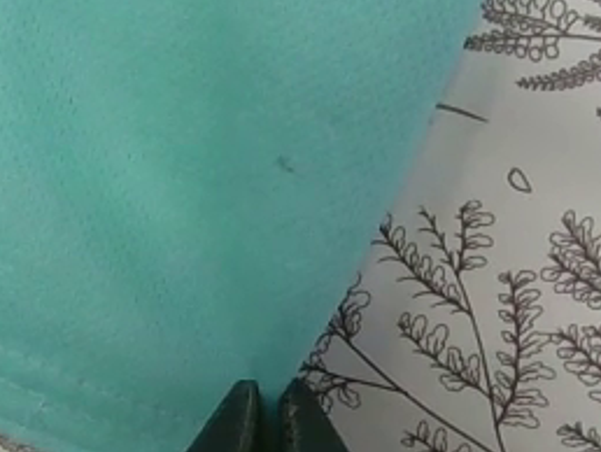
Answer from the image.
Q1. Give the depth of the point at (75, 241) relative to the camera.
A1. It's about 6.0 inches away.

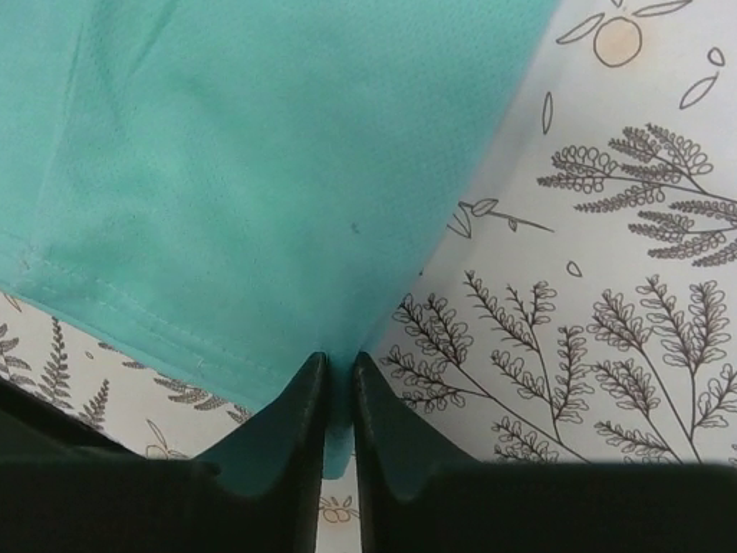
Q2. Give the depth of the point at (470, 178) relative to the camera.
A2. It's about 5.2 inches away.

